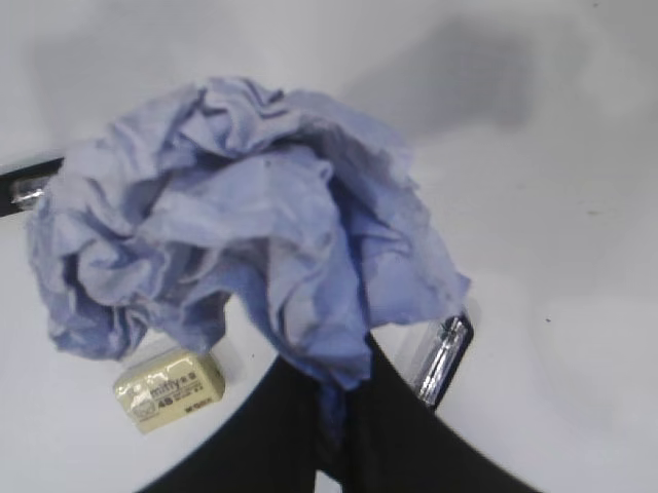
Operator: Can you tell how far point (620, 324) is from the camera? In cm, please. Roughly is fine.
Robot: Roughly 18 cm.
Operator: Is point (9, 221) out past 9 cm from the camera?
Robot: yes
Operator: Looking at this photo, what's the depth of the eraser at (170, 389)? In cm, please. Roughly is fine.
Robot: Around 18 cm.
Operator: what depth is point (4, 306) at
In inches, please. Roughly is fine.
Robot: It's 7 in away.
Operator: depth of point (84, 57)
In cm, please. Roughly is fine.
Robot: Maybe 16 cm.
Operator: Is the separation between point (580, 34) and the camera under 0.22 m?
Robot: yes
